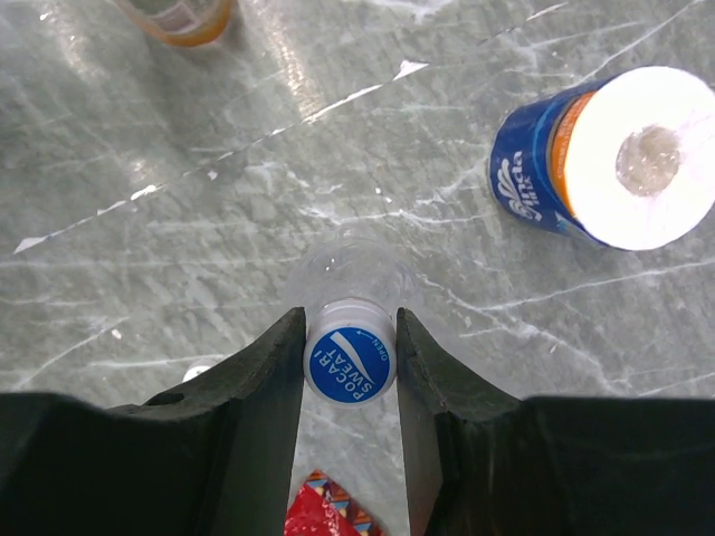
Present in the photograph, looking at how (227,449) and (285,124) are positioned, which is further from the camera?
(285,124)

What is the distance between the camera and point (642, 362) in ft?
1.301

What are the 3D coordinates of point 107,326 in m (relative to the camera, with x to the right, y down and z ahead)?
(-0.195, 0.046, 0.330)

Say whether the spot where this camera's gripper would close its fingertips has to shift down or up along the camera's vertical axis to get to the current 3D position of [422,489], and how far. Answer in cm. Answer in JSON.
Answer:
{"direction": "down", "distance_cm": 2.1}

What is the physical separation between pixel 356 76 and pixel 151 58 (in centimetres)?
14.1

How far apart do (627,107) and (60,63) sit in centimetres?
35.4

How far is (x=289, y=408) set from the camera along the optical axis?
116 millimetres

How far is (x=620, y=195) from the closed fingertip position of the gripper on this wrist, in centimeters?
18.9

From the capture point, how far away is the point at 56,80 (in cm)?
29.2

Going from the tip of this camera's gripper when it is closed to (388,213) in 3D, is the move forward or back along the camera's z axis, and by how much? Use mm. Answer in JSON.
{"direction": "forward", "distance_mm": 189}

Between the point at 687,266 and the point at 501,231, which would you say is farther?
the point at 687,266

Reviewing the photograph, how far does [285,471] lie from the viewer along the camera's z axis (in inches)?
4.38

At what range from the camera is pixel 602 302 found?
378 mm

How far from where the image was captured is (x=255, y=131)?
1.032ft

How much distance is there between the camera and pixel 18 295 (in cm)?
31.8

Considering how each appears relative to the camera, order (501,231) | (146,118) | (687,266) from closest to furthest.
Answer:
(146,118), (501,231), (687,266)

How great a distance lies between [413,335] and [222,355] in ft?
0.879

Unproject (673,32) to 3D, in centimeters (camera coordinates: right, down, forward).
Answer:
(23.8, -18.0, 33.7)

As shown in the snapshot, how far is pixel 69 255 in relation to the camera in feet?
1.038

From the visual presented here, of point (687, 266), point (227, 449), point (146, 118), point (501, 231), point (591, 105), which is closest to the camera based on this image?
point (227, 449)

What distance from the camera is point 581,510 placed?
29mm

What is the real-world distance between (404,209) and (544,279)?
13.4cm

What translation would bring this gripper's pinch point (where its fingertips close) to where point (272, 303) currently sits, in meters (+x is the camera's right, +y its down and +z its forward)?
(-0.068, 0.011, 0.193)

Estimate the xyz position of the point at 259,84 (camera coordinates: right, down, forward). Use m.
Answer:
(-0.075, -0.128, 0.308)

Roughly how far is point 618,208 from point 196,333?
0.993 feet

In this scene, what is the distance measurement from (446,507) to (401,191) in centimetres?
28.7

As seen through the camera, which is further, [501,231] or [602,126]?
[501,231]
